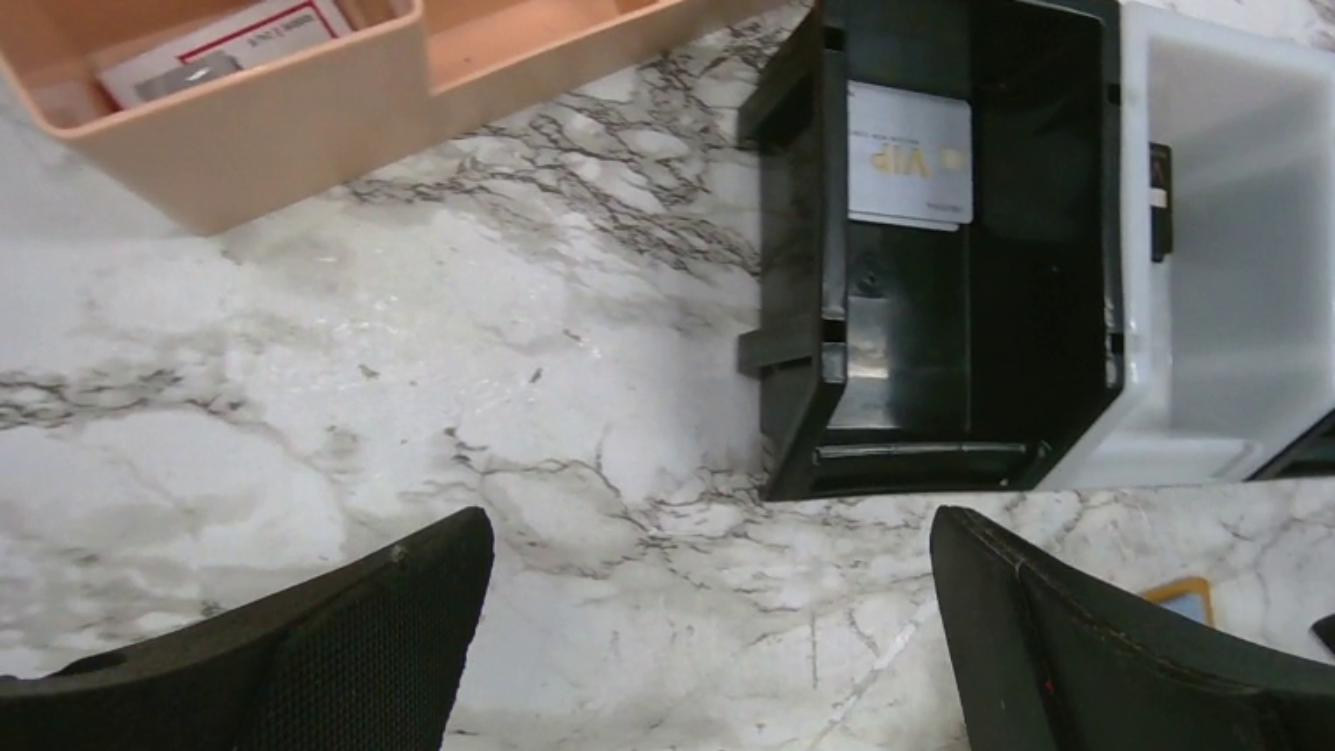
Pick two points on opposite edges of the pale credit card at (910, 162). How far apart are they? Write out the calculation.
Physical size ≈ 5.6 cm
Endpoints: (910, 91), (910, 226)
Size in the image = 226 - 91 = 135 px
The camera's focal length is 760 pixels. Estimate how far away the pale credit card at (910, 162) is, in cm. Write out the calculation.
Depth = focal length × physical size / size in the image = 760 × 5.6 / 135 = 31.5 cm
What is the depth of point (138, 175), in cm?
18.5
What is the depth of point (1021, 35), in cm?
27.4
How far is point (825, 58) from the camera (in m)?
0.228
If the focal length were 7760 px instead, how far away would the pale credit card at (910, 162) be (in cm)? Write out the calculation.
Depth = focal length × physical size / size in the image = 7760 × 5.6 / 135 = 321.9 cm
